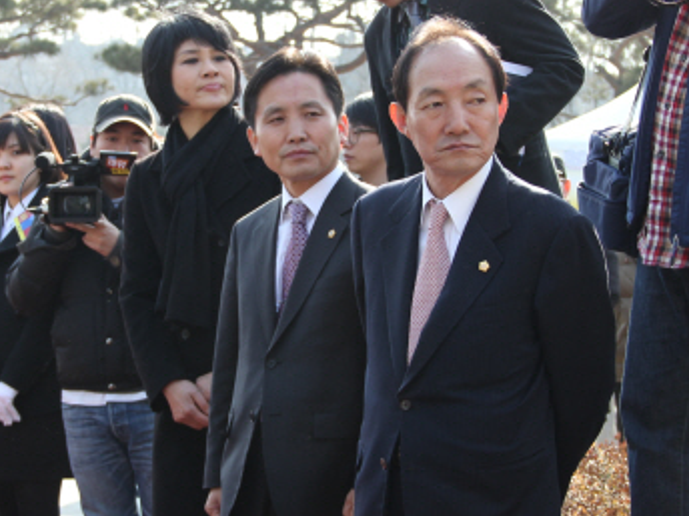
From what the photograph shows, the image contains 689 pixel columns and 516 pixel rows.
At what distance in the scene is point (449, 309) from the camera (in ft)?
8.22

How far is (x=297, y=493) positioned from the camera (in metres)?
2.90

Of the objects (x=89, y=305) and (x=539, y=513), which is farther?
(x=89, y=305)

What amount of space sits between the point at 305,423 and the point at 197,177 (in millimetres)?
1189

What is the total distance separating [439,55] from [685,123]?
2.37ft

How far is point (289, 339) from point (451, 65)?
31.0 inches

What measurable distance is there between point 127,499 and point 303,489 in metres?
1.64

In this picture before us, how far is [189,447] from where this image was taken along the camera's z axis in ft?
12.1

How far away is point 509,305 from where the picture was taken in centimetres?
251

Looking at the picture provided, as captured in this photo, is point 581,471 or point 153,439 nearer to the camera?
point 153,439

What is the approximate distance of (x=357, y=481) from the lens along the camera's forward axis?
2648 mm

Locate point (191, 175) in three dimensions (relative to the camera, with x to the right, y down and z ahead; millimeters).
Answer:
(-475, -257, 3836)

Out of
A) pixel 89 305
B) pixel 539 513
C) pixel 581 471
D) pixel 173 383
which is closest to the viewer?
pixel 539 513

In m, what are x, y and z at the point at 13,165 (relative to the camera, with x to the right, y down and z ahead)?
(-1.29, -0.36, 4.78)

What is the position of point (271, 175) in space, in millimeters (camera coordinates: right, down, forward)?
(-234, -265, 3963)

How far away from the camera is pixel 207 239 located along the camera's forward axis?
12.5 feet

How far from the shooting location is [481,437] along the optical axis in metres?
2.45

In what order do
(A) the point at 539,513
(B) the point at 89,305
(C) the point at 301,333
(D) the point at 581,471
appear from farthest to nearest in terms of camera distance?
(D) the point at 581,471 > (B) the point at 89,305 > (C) the point at 301,333 > (A) the point at 539,513

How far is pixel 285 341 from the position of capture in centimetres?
302

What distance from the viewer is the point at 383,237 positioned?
2756 mm

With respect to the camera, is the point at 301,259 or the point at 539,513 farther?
the point at 301,259

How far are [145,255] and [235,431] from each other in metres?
0.96

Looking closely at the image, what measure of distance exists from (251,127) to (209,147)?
0.47m
